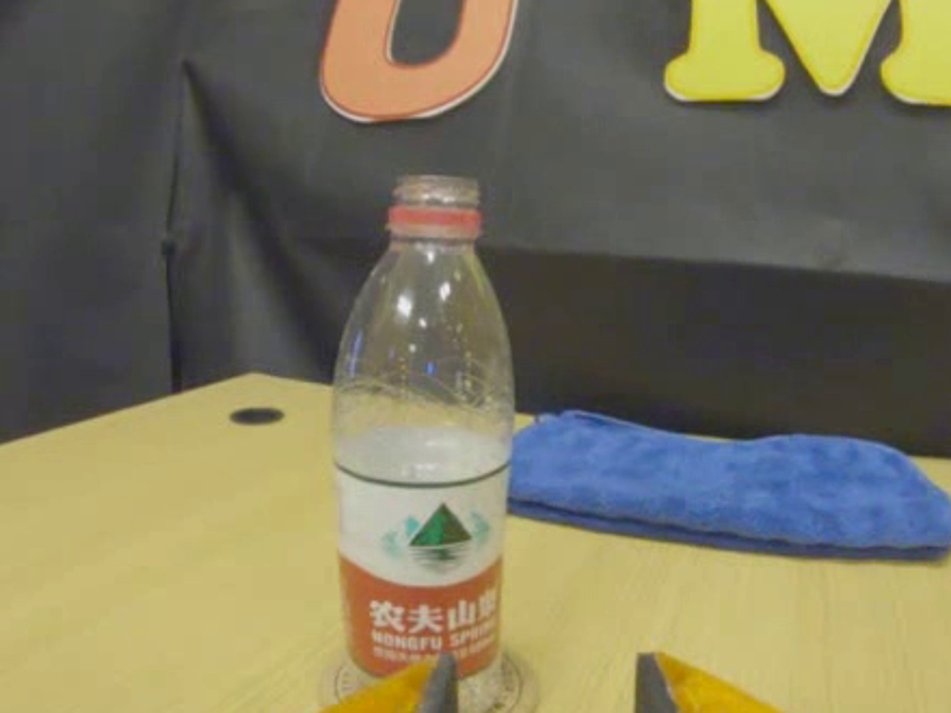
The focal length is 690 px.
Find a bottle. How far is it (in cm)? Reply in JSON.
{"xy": [426, 402], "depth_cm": 20.4}
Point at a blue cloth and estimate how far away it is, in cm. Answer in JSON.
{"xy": [811, 495], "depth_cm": 44.9}
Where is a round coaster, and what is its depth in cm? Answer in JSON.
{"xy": [493, 711], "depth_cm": 24.9}
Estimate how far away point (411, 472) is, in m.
0.203
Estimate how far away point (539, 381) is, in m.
0.709
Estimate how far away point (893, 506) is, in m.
0.416
